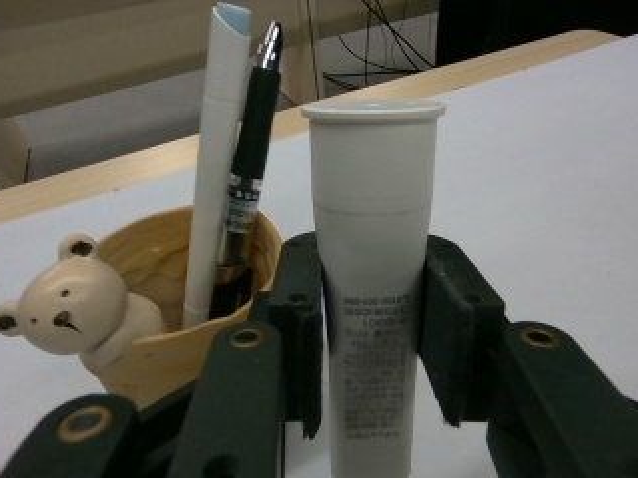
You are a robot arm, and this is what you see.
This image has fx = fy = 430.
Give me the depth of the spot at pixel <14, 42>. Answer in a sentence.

The spot at pixel <14, 42> has a depth from the camera of 1284 mm.

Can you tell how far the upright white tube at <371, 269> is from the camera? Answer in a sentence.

The photo places the upright white tube at <371, 269> at a depth of 77 mm.

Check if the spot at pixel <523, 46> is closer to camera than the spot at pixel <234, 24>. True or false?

false

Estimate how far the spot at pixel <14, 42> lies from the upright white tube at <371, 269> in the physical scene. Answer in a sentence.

The upright white tube at <371, 269> and the spot at pixel <14, 42> are 1614 mm apart.

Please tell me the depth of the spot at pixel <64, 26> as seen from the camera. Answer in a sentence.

From where the picture was taken, the spot at pixel <64, 26> is about 1308 mm away.

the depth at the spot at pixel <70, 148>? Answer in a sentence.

Judging by eye, the spot at pixel <70, 148> is 1910 mm from the camera.

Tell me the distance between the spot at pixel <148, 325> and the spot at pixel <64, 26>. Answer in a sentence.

Taking depth into account, the spot at pixel <148, 325> and the spot at pixel <64, 26> are 1524 mm apart.

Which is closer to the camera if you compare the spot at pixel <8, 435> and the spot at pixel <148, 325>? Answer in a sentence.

From the camera's viewpoint, the closer of the spot at pixel <8, 435> and the spot at pixel <148, 325> is the spot at pixel <148, 325>.

